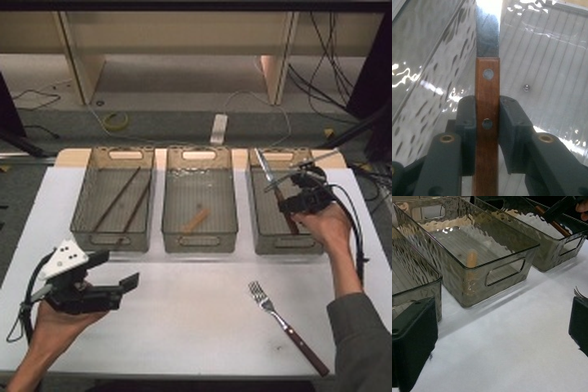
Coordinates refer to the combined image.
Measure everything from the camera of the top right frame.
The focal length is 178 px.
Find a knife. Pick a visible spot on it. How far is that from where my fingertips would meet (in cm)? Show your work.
Where the fingertips would meet: at (485, 111), depth ≈ 11.2 cm
Knife: at (487, 101), depth ≈ 8.5 cm
Forward = object depth - fingertip depth = 8.5 - 11.2 = -2.7 cm
Right of the fingertips ≈ -0.1 cm
Down from the fingertips ≈ -0.7 cm
Straight-line distance = sqrt(forward^2 + right^2 + down^2) = sqrt((-2.7)^2 + (-0.1)^2 + (-0.7)^2) = 2.8 cm
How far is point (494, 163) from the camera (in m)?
0.089
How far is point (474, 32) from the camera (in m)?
0.193
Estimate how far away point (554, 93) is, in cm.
18.9
